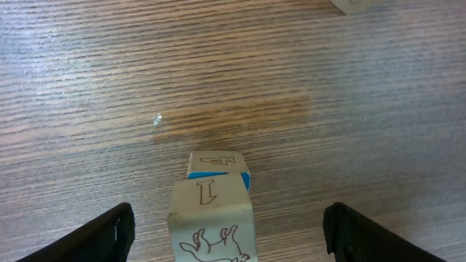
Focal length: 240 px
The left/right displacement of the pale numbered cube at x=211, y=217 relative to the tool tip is 7 mm to the left.
